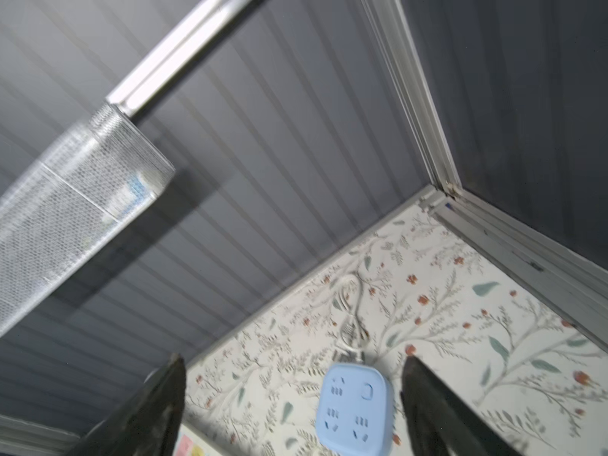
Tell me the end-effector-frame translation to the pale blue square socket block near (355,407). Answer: right 8.3 centimeters, down 26.5 centimeters, forward 13.3 centimeters
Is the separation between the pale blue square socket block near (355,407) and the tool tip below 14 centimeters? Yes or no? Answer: no
